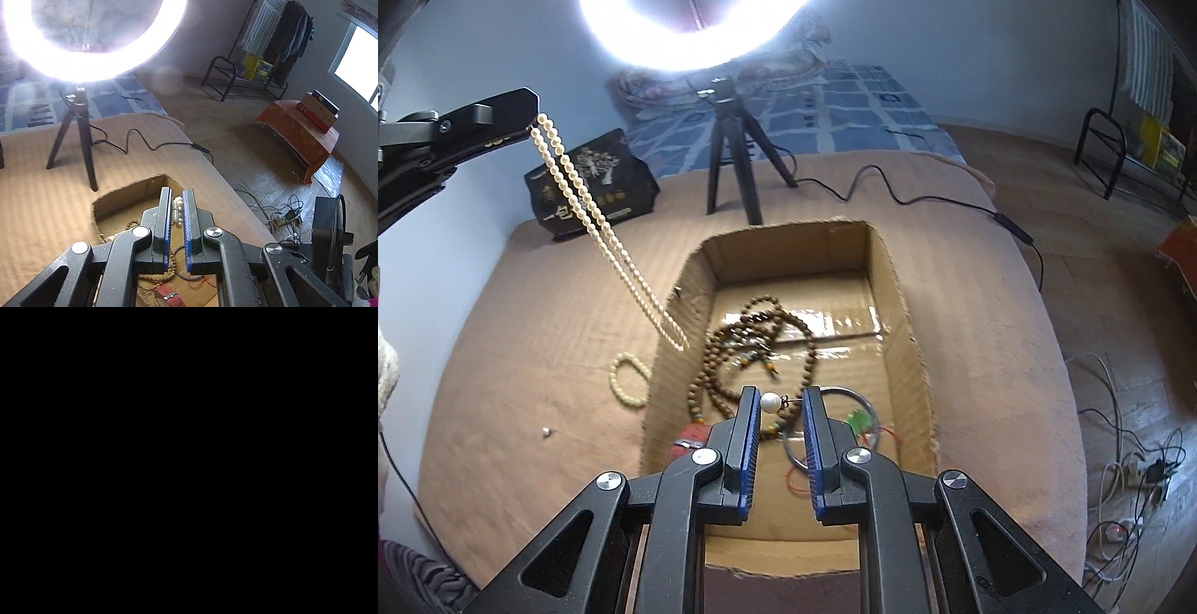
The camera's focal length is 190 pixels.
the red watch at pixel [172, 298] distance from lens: 0.209 meters
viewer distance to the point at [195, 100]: 1.623 meters
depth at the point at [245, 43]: 1.600 meters
